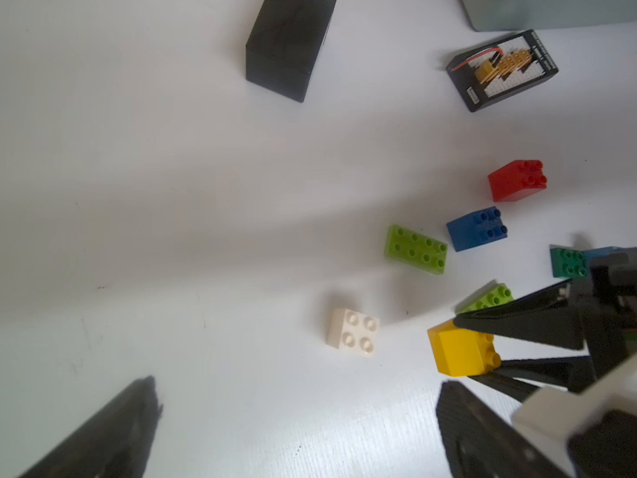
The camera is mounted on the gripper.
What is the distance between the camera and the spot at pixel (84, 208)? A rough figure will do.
10 inches

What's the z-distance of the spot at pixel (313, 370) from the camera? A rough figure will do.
11 inches

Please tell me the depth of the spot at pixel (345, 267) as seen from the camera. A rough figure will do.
12 inches

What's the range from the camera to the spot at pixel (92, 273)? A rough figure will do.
9 inches

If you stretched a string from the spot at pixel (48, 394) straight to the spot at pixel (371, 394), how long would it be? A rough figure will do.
10 inches

